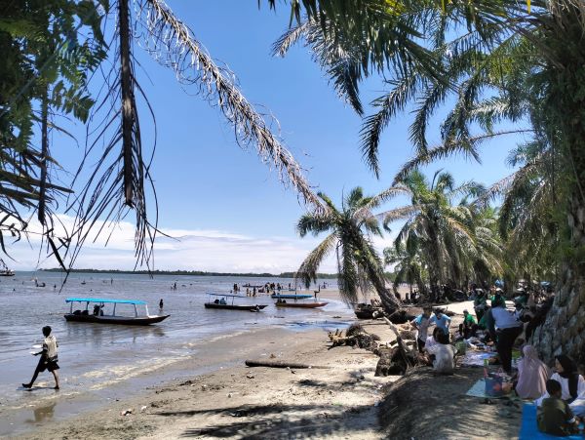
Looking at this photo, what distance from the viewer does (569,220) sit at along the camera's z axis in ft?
24.0

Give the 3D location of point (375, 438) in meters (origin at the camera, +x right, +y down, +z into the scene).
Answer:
(1.24, 3.25, 6.62)

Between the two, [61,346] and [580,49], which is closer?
[580,49]

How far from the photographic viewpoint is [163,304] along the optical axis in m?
49.1

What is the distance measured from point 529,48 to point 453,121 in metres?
3.88

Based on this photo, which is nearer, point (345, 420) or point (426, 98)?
point (345, 420)

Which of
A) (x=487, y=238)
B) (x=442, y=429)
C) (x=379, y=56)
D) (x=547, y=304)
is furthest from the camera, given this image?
(x=487, y=238)

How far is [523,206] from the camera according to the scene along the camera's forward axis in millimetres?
14836

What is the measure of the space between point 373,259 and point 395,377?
7881 millimetres

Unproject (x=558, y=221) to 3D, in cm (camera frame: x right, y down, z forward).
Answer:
(457, 3, 766)

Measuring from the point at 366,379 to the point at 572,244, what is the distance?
5.80 meters

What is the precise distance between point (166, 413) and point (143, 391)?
10.3ft

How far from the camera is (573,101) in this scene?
268 inches

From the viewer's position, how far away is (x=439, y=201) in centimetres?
2878

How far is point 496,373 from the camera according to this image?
26.0ft

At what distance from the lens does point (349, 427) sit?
7.21 m

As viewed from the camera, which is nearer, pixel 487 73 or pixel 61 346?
pixel 487 73

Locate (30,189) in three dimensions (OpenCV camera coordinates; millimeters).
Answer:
(-1091, -126, 1854)

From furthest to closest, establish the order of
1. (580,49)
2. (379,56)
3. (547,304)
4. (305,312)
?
(305,312)
(547,304)
(580,49)
(379,56)

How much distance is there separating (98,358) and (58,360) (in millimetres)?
1476

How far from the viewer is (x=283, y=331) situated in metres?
28.0

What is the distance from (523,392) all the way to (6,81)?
291 inches

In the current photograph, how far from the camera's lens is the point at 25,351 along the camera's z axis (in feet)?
64.3
